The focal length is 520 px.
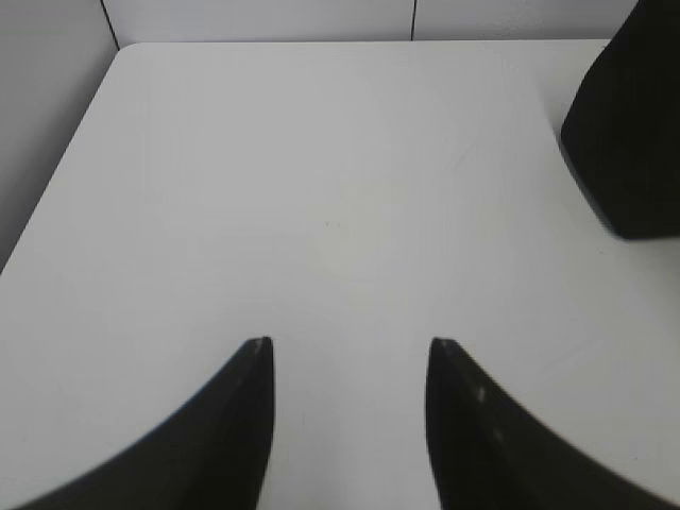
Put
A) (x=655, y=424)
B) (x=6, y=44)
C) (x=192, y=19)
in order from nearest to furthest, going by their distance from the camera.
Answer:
1. (x=655, y=424)
2. (x=6, y=44)
3. (x=192, y=19)

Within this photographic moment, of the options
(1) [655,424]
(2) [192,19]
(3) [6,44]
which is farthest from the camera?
(2) [192,19]

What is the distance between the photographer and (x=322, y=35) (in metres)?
0.62

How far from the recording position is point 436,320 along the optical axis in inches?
14.13

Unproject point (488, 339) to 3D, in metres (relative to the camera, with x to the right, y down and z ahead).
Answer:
(0.097, 0.066, 0.350)

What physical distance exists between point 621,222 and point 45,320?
42.9 centimetres

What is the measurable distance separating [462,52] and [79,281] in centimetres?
48.5

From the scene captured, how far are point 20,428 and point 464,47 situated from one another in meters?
0.58

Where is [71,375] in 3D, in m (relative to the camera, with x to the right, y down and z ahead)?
(-0.167, 0.084, 0.325)

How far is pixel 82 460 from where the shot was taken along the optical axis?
294mm

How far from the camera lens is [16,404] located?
31.2 cm

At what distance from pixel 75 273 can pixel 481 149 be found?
36.2 centimetres

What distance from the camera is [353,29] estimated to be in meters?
0.62

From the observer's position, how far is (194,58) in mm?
602

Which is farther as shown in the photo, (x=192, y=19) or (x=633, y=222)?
(x=192, y=19)

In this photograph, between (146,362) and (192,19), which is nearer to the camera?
(146,362)

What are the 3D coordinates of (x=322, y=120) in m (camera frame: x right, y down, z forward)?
(-0.021, -0.120, 0.524)

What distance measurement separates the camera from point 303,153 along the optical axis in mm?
487

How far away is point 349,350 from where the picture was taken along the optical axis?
34.2 cm

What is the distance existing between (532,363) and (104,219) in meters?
0.34

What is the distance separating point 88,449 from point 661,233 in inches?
16.65

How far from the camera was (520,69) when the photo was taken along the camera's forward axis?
600 millimetres
